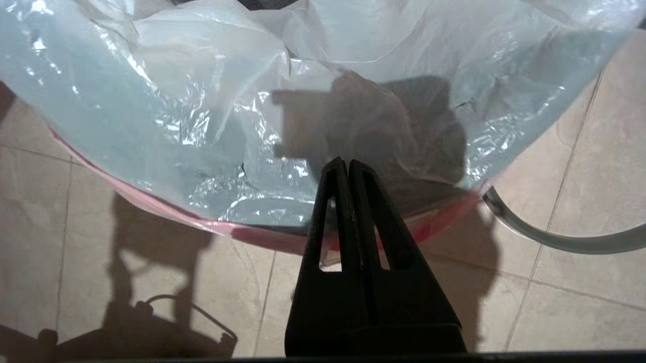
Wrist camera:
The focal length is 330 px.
I want to know how far the point at 611,157 is from the camera. In mm, please.
Answer:
350 mm from the camera.
Can you measure the point at 182,248 to the point at 597,224, in mm?
Answer:
About 504 mm.
is the camera less than 200 mm away from the point at 597,224
Answer:
no
Is the point at 182,248 in front of the point at 519,170, as seen from the camera?
Answer:
no
Q: distance between the point at 45,338 and the point at 611,157, in mm?
Answer:
They're about 791 mm apart.
